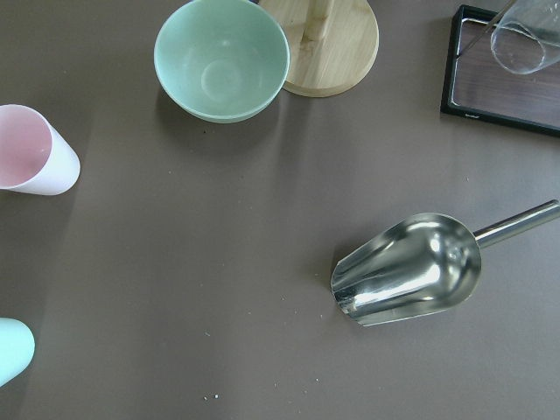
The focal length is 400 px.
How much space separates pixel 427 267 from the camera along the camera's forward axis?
1.367ft

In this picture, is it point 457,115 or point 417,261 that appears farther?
point 457,115

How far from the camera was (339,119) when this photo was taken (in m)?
0.462

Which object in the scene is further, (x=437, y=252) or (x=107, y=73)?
(x=107, y=73)

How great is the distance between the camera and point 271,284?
16.83 inches

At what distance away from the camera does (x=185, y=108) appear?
0.394 metres

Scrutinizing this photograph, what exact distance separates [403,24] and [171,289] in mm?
408

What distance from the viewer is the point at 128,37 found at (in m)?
0.463

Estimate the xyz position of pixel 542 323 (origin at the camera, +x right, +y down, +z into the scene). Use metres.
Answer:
(0.285, 0.125, 0.440)

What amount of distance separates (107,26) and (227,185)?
23.3cm

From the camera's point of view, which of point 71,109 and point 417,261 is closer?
point 417,261

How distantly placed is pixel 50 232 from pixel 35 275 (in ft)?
0.149

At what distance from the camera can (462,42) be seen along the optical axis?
483 millimetres

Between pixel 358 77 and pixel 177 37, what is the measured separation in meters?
0.203

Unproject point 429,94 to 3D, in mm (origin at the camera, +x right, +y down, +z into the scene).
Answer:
(174, -135, 475)

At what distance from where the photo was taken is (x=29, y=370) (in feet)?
1.304

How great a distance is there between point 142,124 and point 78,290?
0.188 meters

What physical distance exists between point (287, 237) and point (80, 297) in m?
0.221

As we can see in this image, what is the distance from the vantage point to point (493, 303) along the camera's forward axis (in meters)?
0.440

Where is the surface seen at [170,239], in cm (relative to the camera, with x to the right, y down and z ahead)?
(-11.7, 3.2, 42.8)

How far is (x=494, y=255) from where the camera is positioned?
1.472ft
